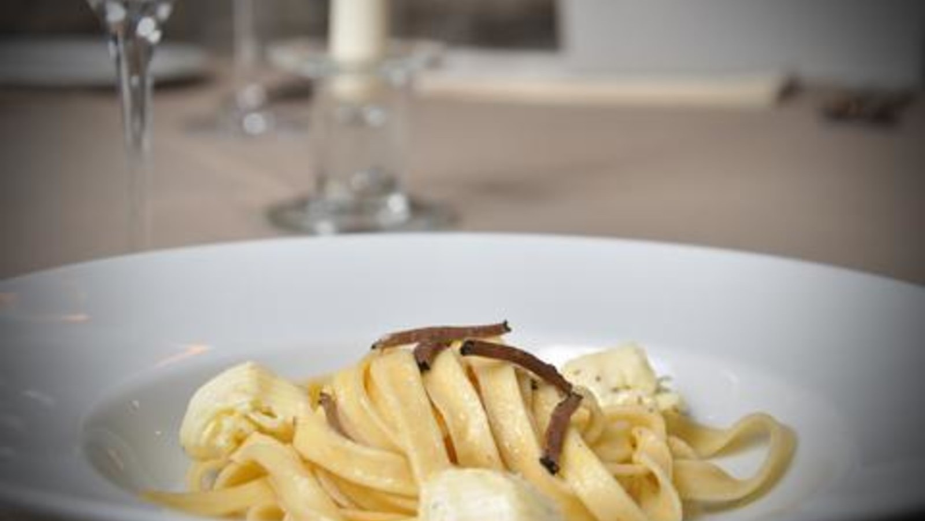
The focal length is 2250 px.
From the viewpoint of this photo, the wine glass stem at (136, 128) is 72 cm away.
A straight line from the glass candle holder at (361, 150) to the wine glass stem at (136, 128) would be 16 cm long.
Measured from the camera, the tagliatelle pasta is 57 cm away.
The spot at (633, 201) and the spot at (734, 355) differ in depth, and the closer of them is the spot at (734, 355).
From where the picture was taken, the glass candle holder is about 86 cm away.
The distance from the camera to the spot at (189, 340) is 63 cm.
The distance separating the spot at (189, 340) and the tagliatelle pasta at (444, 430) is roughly 9 cm.
